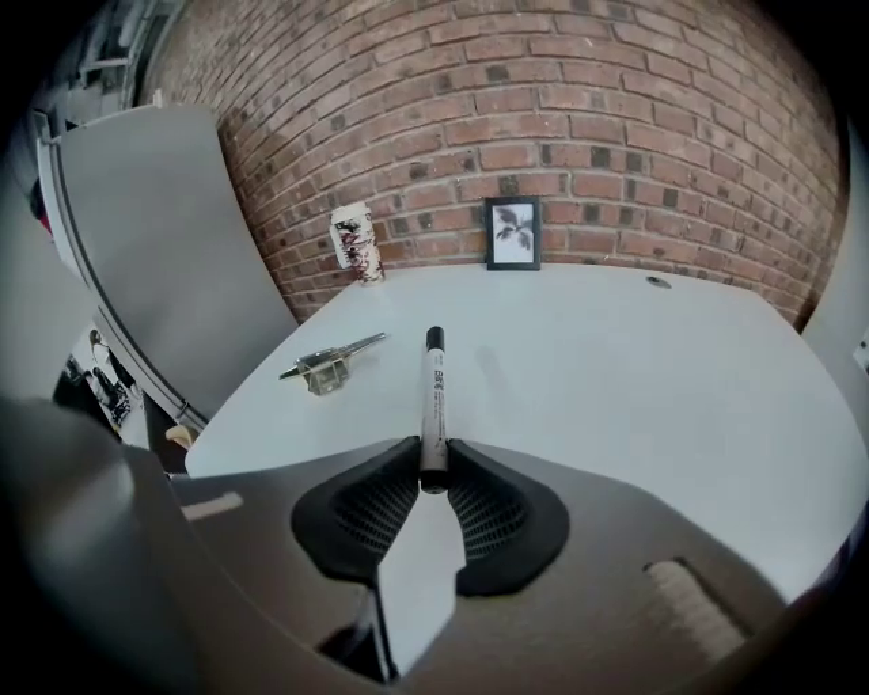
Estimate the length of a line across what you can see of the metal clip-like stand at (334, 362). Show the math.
Real span ≈ 4.8 cm
Edge pixels: (330, 347), (341, 385)
Span in pixels = √((341 − 330)² + (385 − 347)²) = 40 px
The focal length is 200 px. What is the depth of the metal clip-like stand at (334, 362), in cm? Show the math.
Depth = focal length × real span ÷ span in pixels = 200 × 4.8 ÷ 40 = 24.0 cm
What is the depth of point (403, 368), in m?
0.24
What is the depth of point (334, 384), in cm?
23.3
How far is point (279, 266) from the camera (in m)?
0.65
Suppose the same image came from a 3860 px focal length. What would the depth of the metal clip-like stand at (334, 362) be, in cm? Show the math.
Depth = focal length × real span ÷ span in pixels = 3860 × 4.8 ÷ 40 = 463.2 cm
